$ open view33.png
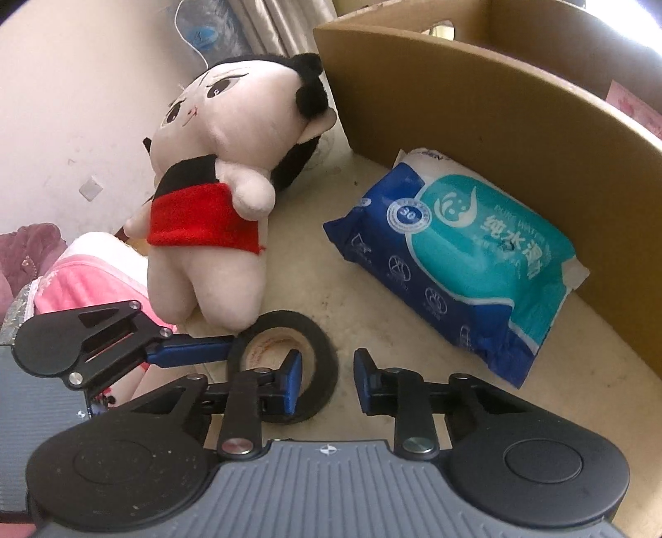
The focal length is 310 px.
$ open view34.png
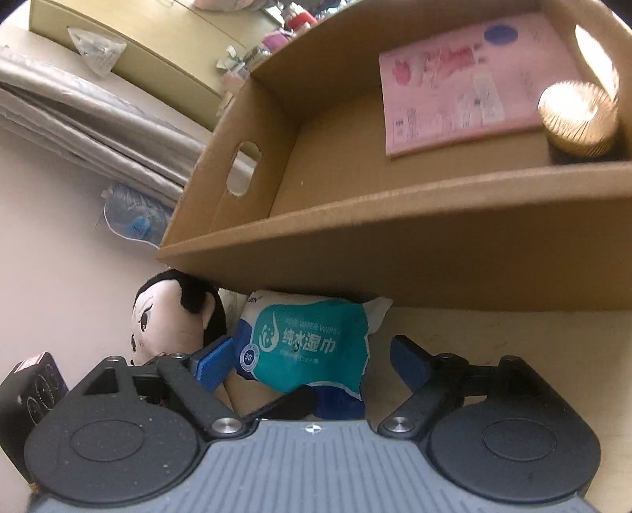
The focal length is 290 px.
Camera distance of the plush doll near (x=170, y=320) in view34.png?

~25.6 centimetres

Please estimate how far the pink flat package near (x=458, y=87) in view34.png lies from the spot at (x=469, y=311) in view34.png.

~19.2 centimetres

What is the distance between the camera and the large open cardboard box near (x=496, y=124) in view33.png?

~12.1 centimetres

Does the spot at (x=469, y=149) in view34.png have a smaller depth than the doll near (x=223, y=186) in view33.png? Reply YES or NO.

NO

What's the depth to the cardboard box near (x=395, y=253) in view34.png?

~11.0 centimetres

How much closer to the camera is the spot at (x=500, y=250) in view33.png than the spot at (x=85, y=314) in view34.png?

90.8 centimetres

